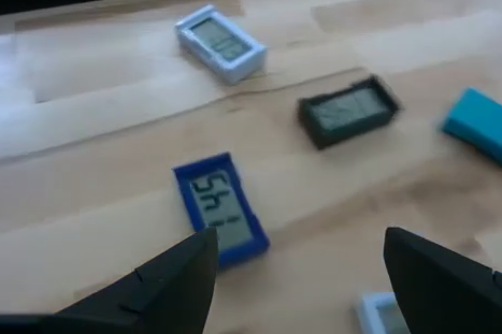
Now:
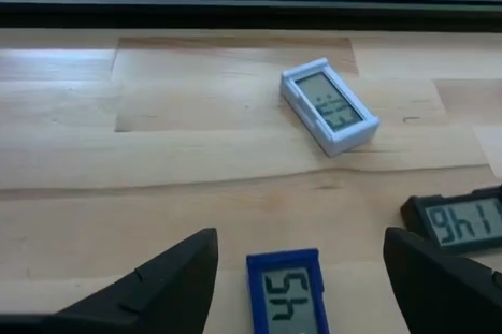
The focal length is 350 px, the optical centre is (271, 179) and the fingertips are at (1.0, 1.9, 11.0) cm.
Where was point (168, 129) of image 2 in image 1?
[83, 92]
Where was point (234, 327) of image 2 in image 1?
[175, 222]
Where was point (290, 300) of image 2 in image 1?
[216, 194]
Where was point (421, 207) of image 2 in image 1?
[309, 106]
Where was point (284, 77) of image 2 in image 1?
[178, 27]
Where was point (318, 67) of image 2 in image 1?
[206, 13]
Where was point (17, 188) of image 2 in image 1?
out of view
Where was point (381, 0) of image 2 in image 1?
out of view
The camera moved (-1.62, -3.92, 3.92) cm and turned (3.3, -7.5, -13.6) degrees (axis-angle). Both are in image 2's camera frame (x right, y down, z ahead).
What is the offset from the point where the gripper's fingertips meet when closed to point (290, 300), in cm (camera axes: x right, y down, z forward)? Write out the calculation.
In image 1: (216, 194)
Lens distortion: small
Corrected for the turn = (216, 194) rotated by (-3.3, 7.5, 13.6) degrees = (257, 206)
Disparity in y = 206 − 300 = -94 px
Pixels from centre = 206 − 179 = 27 px
Depth = (focal length × move down − pixels from centre × move ahead) ÷ disparity = (350 × (-3.92) − 27 × 3.92) ÷ (-94) = (-1372 − 105.84) ÷ (-94) = -1477.84 ÷ (-94) = 15.7 cm
Right of the camera = (x − centre x) × depth ÷ focal length = (290 − 271) × 15.7 ÷ 350 = 0.9 cm
Down from the camera = (y − centre y) × depth ÷ focal length = (300 − 179) × 15.7 ÷ 350 = 5.4 cm
Offset = (right, down, depth) − fingertips = (0.9, 5.4, 15.7) − (1.0, 1.9, 11.0) = (-0.1, 3.5, 4.7) cm
Between the fingers? no
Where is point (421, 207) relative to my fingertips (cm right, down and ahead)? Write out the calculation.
In image 1: (309, 106)
Lens distortion: small
Corrected for the turn = (309, 106) rotated by (-3.3, 7.5, 13.6) degrees = (369, 142)
Disparity in y = 142 − 207 = -65 px
Pixels from centre = 142 − 179 = -37 px
Depth = (focal length × move down − pixels from centre × move ahead) ÷ disparity = (350 × (-3.92) − (-37) × 3.92) ÷ (-65) = (-1372 − (-145.04)) ÷ (-65) = -1226.96 ÷ (-65) = 18.9 cm
Right of the camera = (x − centre x) × depth ÷ focal length = (421 − 271) × 18.9 ÷ 350 = 8.1 cm
Down from the camera = (y − centre y) × depth ÷ focal length = (207 − 179) × 18.9 ÷ 350 = 1.5 cm
Offset = (right, down, depth) − fingertips = (8.1, 1.5, 18.9) − (1.0, 1.9, 11.0) = (7.1, -0.4, 7.9) cm
Between the fingers? no
